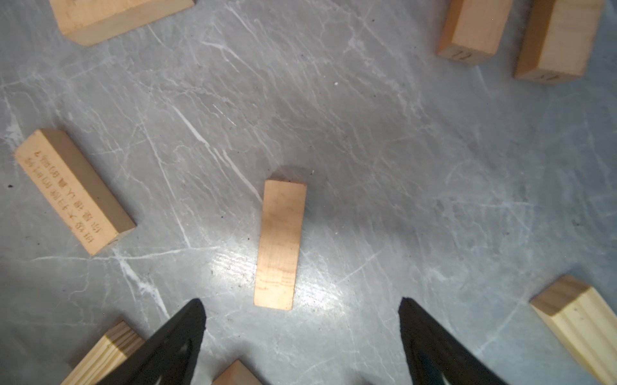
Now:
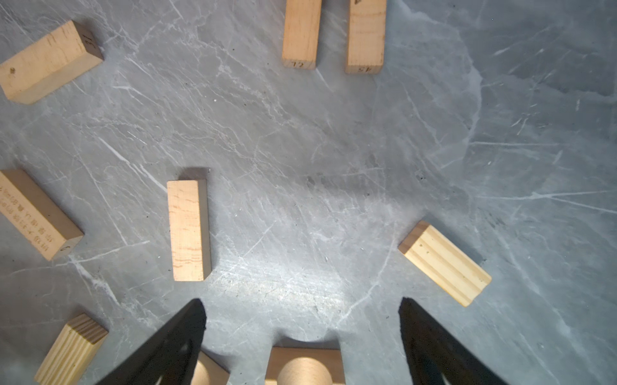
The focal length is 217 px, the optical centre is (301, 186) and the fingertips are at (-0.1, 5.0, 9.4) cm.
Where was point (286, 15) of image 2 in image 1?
out of view
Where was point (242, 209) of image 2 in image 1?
[345, 227]
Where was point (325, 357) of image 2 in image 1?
out of view
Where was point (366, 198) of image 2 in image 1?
[504, 238]
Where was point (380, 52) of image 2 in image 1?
[584, 58]
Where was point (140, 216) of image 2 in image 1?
[213, 215]
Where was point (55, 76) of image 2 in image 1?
[131, 14]
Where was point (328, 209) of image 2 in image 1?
[454, 244]
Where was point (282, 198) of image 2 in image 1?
[399, 221]
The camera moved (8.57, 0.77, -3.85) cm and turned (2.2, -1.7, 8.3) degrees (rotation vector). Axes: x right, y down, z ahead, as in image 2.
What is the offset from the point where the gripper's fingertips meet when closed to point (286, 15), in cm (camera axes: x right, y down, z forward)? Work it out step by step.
Match in image 1: out of view, so can't triangulate
Depth by eye: about 15.0 cm
Right of the camera: about -1.0 cm
Down from the camera: about -11.1 cm
From the fingertips = (right, down, depth) - fingertips = (-1.0, -11.1, 15.0) - (-0.1, 5.0, 9.4) = (-0.9, -16.1, 5.6) cm
Between the fingers? no
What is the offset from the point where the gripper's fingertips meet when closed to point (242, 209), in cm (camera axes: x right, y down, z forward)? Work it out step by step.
Match in image 1: (345, 227)
Lens distortion: small
With the camera's turn undone = (345, 227) rotated by (-2.2, 1.7, -8.3) degrees = (358, 229)
Parallax in x = 358 - 242 = 116 px
Pixels from centre = 358 - 301 = 57 px
Depth = (focal length * move right - pixels from centre * move ahead) / parallax = (217 * 8.57 - 57 * (-3.85)) / 116 = (1859.69 - (-219.45)) / 116 = 2079.14 / 116 = 17.9 cm
Right of the camera = (x - centre x) * depth / focal length = (242 - 301) * 17.9 / 217 = -4.9 cm
Down from the camera = (y - centre y) * depth / focal length = (209 - 186) * 17.9 / 217 = 1.9 cm
From the fingertips = (right, down, depth) - fingertips = (-4.9, 1.9, 17.9) - (-0.1, 5.0, 9.4) = (-4.8, -3.1, 8.5) cm
Between the fingers? no
